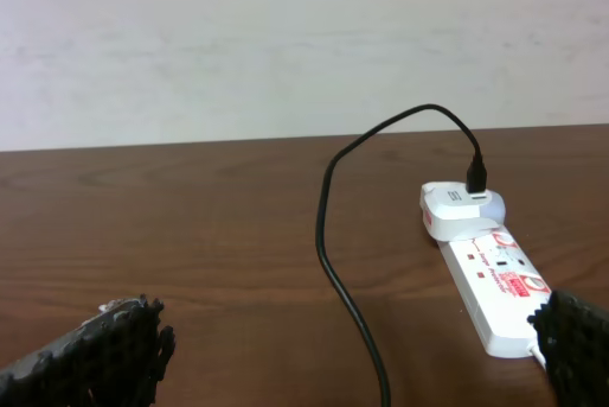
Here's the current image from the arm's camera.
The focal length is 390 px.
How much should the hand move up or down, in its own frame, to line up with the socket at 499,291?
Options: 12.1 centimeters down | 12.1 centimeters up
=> 12.1 centimeters down
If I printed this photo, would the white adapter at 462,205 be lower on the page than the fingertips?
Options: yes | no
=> no
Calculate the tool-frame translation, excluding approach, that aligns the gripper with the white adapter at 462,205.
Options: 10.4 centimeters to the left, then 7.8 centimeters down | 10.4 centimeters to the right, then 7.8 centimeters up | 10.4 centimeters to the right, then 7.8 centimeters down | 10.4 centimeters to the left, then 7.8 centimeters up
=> 10.4 centimeters to the right, then 7.8 centimeters down
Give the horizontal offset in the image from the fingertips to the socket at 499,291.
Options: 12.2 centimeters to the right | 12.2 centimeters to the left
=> 12.2 centimeters to the right
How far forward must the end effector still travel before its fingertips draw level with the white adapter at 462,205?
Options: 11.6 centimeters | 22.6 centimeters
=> 22.6 centimeters
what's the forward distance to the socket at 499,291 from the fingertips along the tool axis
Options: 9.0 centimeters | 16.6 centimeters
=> 16.6 centimeters
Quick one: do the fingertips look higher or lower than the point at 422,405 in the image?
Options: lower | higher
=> higher
